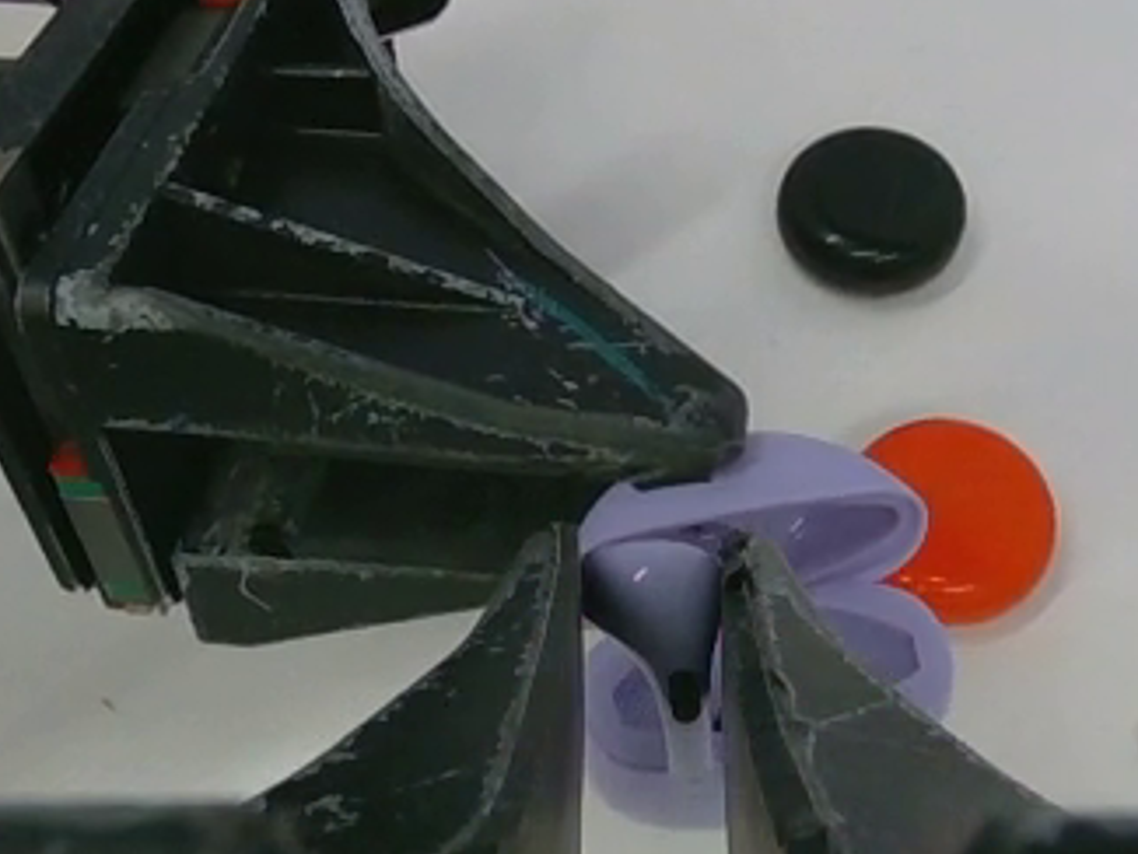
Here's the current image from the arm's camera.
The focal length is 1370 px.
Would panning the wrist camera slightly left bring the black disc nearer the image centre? no
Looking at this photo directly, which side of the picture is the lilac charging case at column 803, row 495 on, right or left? right
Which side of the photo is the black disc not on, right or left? left
